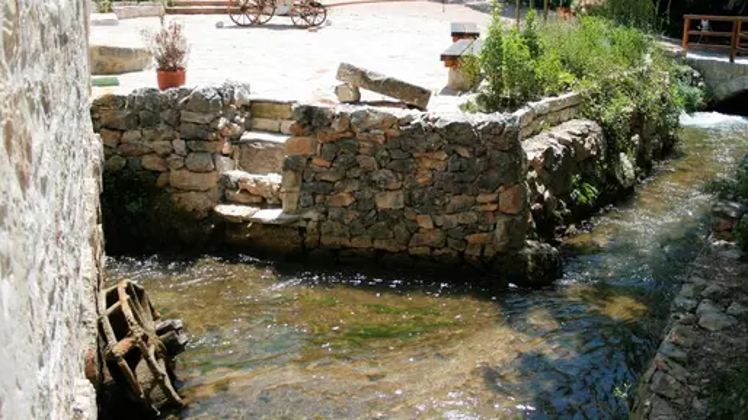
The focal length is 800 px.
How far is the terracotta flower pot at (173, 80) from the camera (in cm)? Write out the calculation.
Opposite edges: (156, 79), (185, 79)
True size ≈ 34.1 cm
Apparent size = 185 − 156 = 29 px
Distance = focal length × true size / apparent size = 800 × 34.1 / 29 = 940.7 cm
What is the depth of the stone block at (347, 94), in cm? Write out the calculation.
Opposite edges: (334, 93), (361, 93)
True size ≈ 29.9 cm
Apparent size = 361 − 334 = 27 px
Distance = focal length × true size / apparent size = 800 × 29.9 / 27 = 885.9 cm
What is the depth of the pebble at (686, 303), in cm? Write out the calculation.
Opposite edges: (672, 304), (698, 304)
True size ≈ 16.8 cm
Apparent size = 698 − 672 = 26 px
Distance = focal length × true size / apparent size = 800 × 16.8 / 26 = 516.9 cm
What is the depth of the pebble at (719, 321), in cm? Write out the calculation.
Opposite edges: (697, 321), (737, 321)
True size ≈ 24.3 cm
Apparent size = 737 − 697 = 40 px
Distance = focal length × true size / apparent size = 800 × 24.3 / 40 = 486.0 cm
